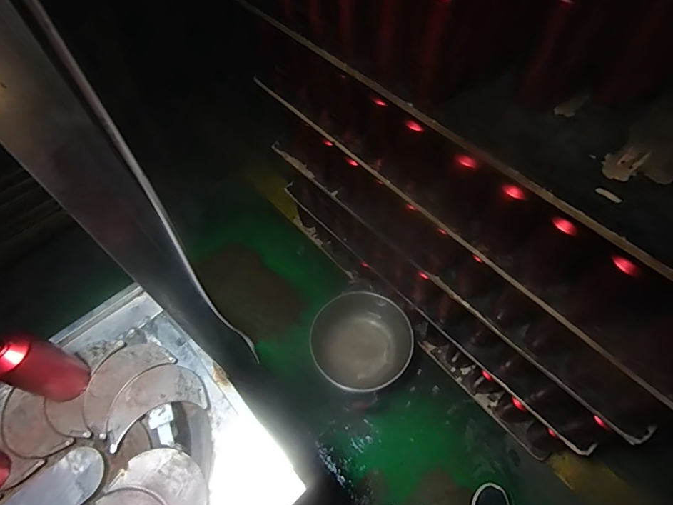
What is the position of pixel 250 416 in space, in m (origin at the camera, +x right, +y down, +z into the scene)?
(-0.154, 0.294, 0.706)

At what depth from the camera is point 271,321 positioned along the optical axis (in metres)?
1.589

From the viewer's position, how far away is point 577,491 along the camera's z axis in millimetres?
1177

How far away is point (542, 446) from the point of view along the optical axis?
1173 mm

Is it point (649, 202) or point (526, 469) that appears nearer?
point (649, 202)

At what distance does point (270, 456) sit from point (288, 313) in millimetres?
944

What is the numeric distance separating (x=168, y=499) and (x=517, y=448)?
3.669 feet

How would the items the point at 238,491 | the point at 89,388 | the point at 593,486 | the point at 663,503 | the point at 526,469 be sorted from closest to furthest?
the point at 238,491 → the point at 89,388 → the point at 663,503 → the point at 593,486 → the point at 526,469

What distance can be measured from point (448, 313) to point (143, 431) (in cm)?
88.3

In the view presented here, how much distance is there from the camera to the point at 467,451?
4.493 feet

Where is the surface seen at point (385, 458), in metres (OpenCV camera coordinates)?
(0.158, 0.669, 1.283)

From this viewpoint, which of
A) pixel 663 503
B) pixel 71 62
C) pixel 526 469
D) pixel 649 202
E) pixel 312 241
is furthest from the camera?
pixel 312 241

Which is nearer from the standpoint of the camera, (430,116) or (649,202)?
(649,202)

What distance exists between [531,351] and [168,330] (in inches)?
31.01

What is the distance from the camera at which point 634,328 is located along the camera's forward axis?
0.625 metres

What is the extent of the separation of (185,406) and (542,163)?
0.730 metres

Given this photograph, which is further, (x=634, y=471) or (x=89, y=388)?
(x=634, y=471)

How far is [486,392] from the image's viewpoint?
126.8 centimetres

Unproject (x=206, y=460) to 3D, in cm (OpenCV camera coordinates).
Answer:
(-22.3, 35.7, 67.7)

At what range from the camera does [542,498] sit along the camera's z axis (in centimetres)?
122.1

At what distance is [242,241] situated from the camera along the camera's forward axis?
1736 millimetres

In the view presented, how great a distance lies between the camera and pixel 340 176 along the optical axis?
1146 millimetres

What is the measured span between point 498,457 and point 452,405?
0.225 metres
